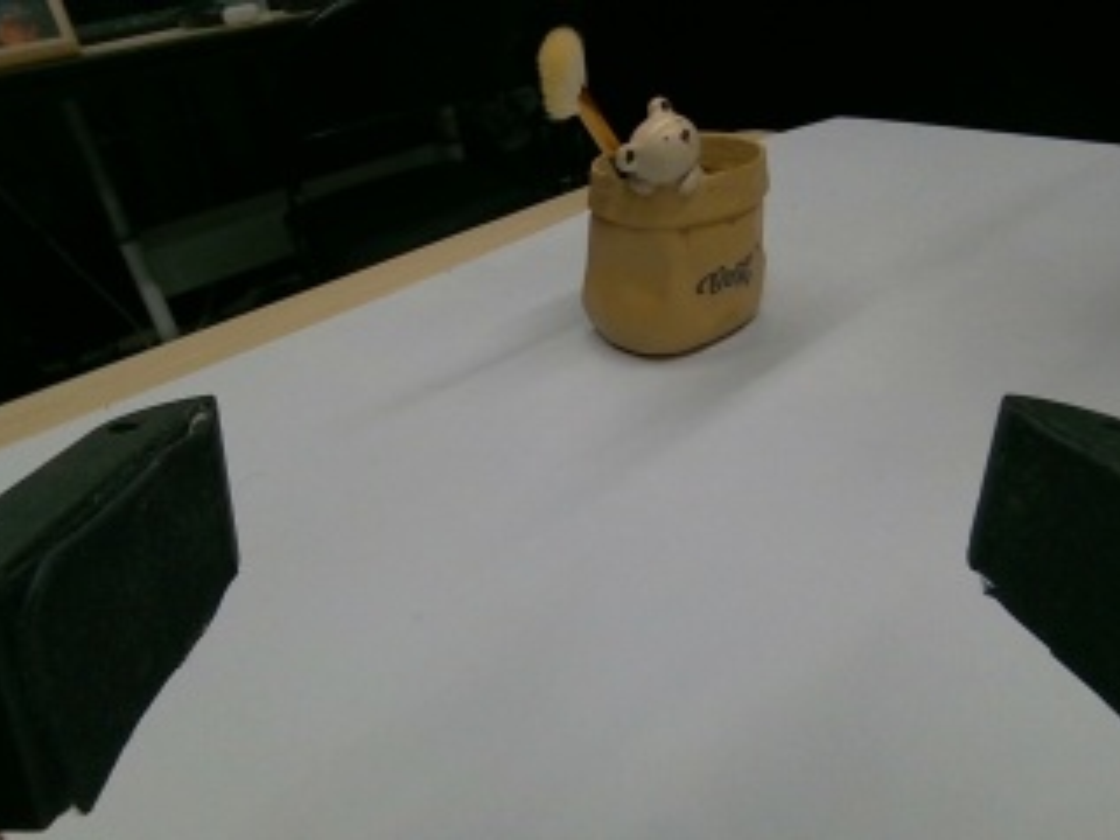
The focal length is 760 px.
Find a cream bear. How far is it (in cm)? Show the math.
Pixel: (656, 162)
Edges: (640, 194), (688, 120)
Size in pixels = sqrt((688 - 640)^2 + (194 - 120)^2) = 88 px
Real size: about 3.2 cm
Distance = focal length * real size / size in pixels = 760 * 3.2 / 88 = 27.6 cm
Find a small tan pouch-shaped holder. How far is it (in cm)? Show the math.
Pixel: (677, 253)
Edges: (589, 245), (761, 245)
Size in pixels = 761 - 589 = 172 px
Real size: about 7.4 cm
Distance = focal length * real size / size in pixels = 760 * 7.4 / 172 = 32.7 cm
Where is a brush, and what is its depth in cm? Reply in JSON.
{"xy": [561, 50], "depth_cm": 25.4}
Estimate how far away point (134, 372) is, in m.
0.438
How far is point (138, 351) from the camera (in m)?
1.785
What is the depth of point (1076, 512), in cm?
6.7
